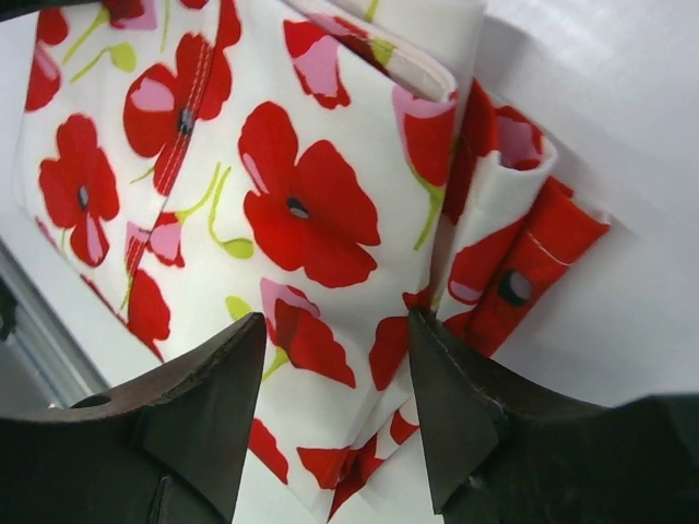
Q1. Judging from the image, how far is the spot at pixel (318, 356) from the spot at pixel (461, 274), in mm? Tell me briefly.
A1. It comes to 66 millimetres.

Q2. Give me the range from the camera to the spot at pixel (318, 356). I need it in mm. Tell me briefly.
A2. The depth is 158 millimetres.

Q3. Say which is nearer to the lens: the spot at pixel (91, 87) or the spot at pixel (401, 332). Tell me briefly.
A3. The spot at pixel (401, 332) is nearer the lens.

